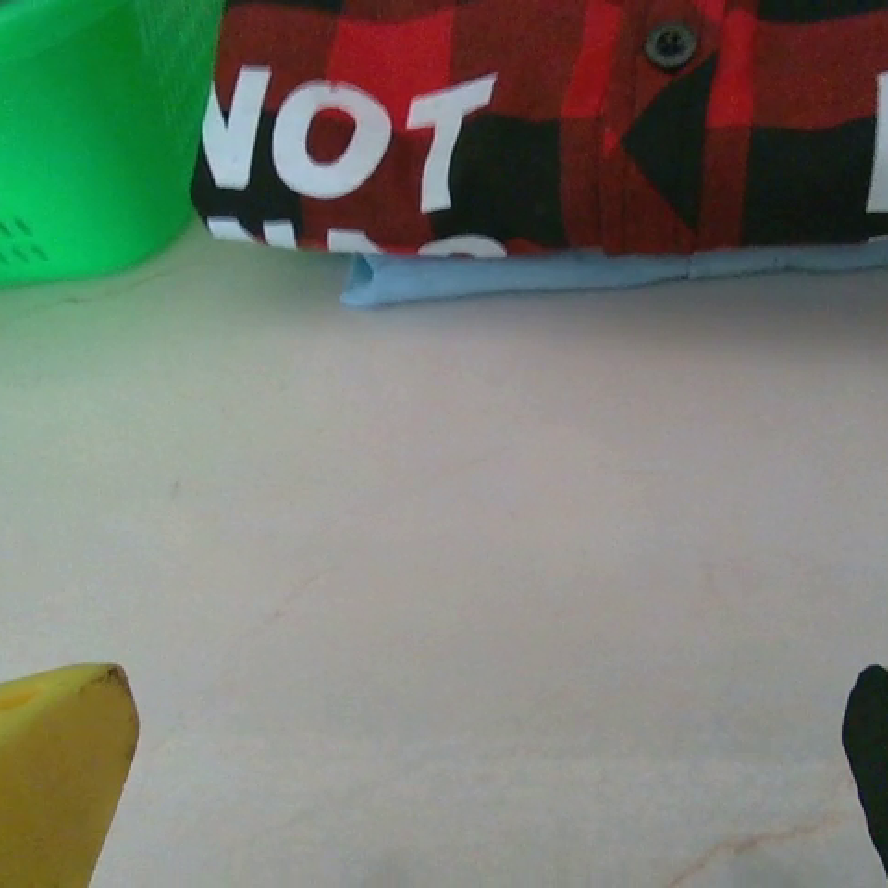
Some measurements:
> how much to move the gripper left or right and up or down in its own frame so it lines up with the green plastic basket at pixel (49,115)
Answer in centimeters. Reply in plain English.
The in-plane displacement from the gripper axis to the green plastic basket at pixel (49,115) amounts to 13.1 cm to the left and 6.3 cm up.
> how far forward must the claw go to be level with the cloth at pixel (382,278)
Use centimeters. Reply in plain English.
The approach depth from the fingertips to the cloth at pixel (382,278) is about 15.4 cm.
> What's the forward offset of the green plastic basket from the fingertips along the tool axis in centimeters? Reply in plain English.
The forward distance from the fingertips along the gripper's pointing direction to the green plastic basket is 16.3 cm.
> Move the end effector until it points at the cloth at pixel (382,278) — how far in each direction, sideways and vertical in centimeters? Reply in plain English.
The end effector points straight at the cloth at pixel (382,278) after shifting 3.4 cm to the left and 1.7 cm up.
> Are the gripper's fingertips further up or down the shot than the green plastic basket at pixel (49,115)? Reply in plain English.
In the shot, the gripper's fingertips appear further down.
